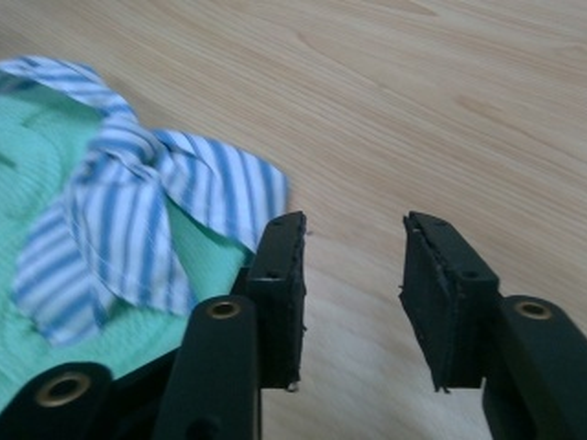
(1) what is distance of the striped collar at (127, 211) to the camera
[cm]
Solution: I'd estimate 14.3 cm.
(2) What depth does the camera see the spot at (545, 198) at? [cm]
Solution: I'd say 14.8 cm.
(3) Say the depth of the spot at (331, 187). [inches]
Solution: 6.4 in from the camera.
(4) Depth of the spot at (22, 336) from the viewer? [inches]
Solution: Maybe 5.5 in.
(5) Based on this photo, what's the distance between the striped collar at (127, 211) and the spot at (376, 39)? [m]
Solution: That's roughly 0.147 m.
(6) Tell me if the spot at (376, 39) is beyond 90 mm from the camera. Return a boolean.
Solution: true
